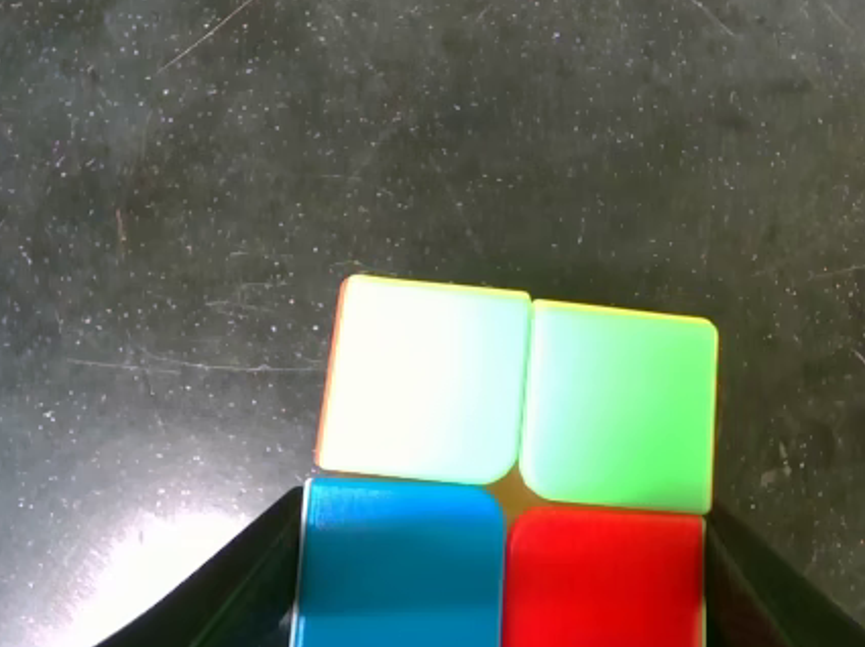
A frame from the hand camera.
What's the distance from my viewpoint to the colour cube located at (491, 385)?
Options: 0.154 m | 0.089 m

0.089 m

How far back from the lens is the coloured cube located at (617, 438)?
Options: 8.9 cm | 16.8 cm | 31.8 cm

8.9 cm

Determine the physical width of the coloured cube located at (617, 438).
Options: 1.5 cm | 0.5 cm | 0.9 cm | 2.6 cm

2.6 cm

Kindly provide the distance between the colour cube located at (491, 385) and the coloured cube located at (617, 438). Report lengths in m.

0.018 m

